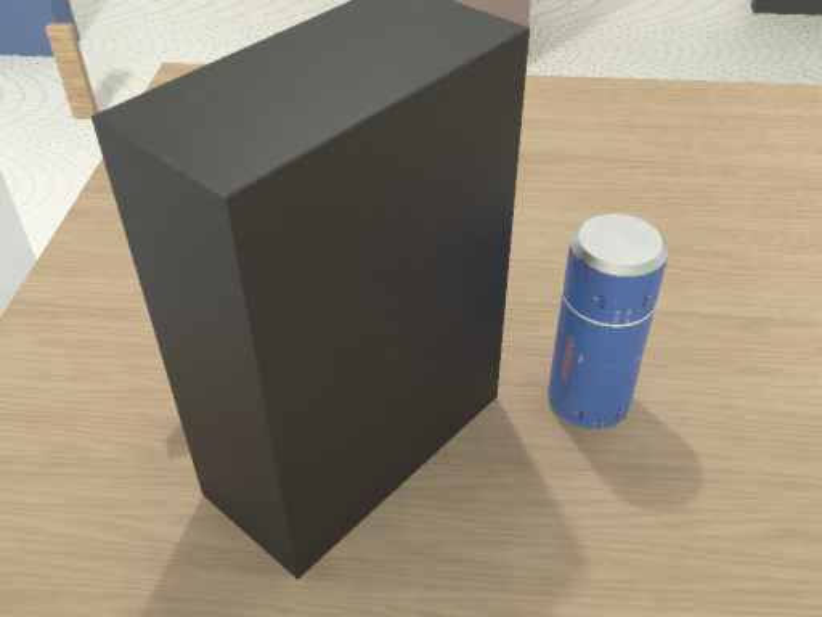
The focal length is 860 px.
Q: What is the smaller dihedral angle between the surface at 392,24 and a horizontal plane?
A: 0 degrees
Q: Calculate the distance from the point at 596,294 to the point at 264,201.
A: 22.0 cm
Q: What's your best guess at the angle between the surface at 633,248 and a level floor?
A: 0 degrees
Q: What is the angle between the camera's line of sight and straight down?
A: 47 degrees
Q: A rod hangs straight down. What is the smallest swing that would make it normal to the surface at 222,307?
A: 90 degrees
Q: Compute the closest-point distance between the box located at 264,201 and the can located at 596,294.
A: 3.2 cm
